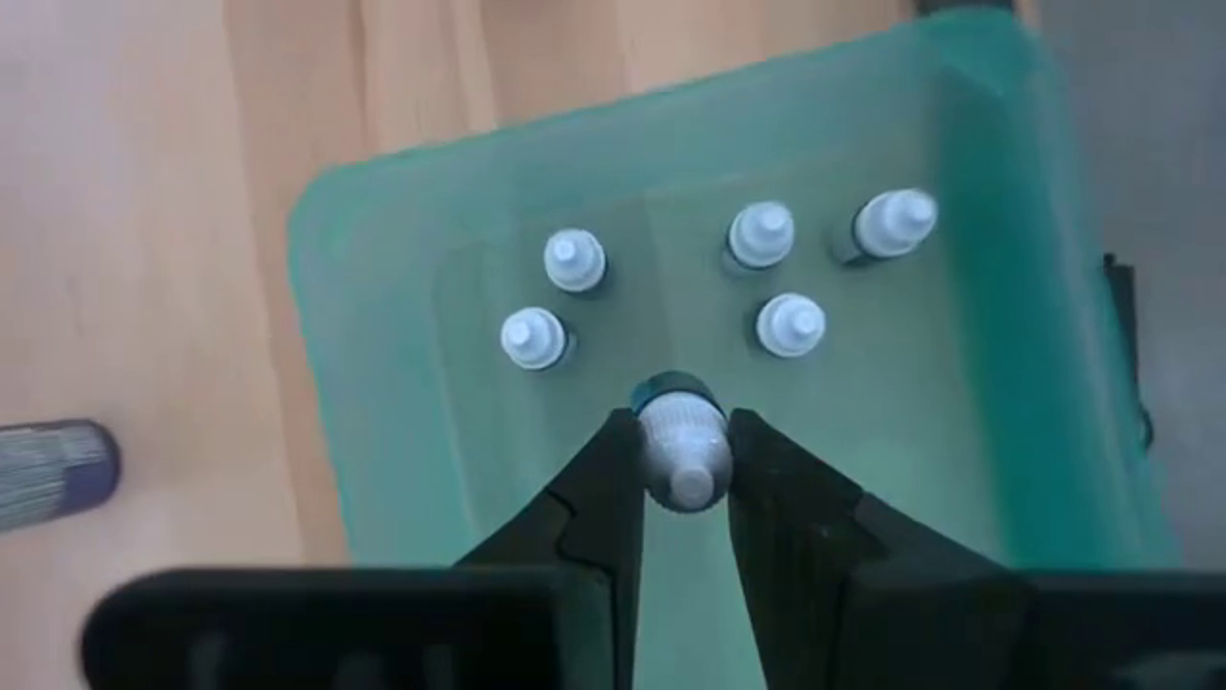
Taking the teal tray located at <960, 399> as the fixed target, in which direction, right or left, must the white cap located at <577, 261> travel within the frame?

right

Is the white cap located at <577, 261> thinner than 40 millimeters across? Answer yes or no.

yes

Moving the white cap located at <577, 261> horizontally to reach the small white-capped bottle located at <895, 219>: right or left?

right

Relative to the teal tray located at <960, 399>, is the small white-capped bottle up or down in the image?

up

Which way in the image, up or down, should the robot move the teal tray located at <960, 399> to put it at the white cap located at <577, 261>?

up

